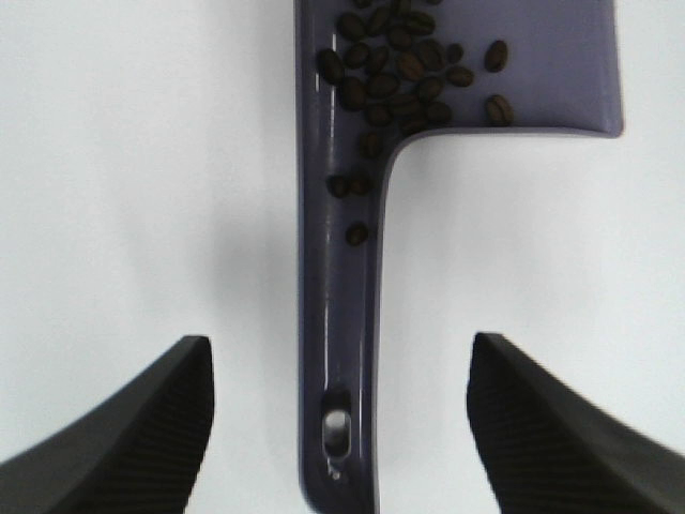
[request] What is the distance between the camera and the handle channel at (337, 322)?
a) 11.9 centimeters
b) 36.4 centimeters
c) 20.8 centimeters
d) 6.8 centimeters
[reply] c
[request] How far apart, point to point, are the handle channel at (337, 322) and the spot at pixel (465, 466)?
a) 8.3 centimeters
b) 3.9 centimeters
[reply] a
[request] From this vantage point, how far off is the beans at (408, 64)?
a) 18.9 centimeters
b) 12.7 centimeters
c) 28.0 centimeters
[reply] a
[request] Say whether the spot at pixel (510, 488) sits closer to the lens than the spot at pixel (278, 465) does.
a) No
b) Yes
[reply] b
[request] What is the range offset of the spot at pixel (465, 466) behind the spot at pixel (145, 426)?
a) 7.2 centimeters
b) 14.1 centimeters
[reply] b
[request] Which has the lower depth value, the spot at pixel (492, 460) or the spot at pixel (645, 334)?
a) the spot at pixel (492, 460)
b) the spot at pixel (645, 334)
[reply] a
